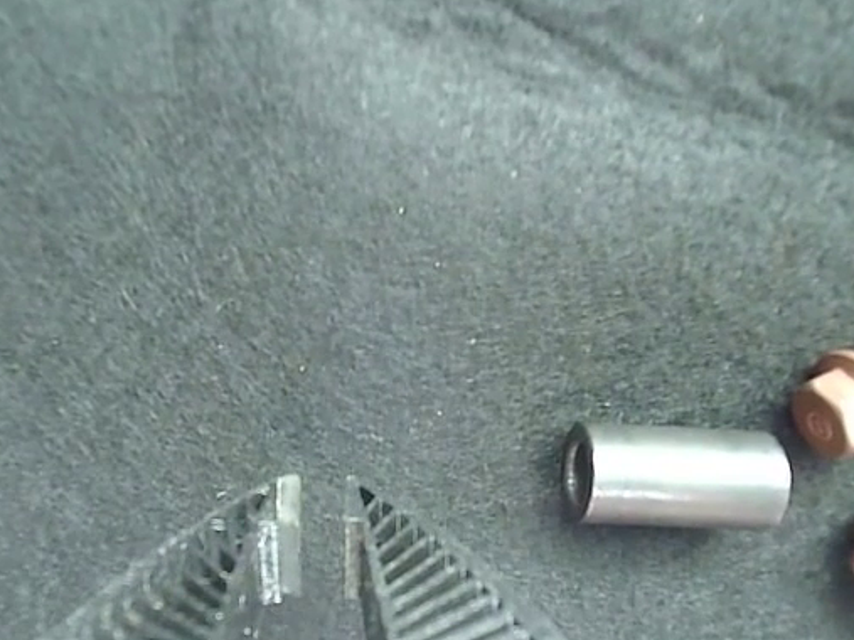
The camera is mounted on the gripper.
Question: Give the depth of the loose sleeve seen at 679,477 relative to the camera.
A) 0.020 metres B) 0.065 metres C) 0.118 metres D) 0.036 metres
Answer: C)

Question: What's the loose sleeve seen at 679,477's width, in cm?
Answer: 1.6 centimetres.

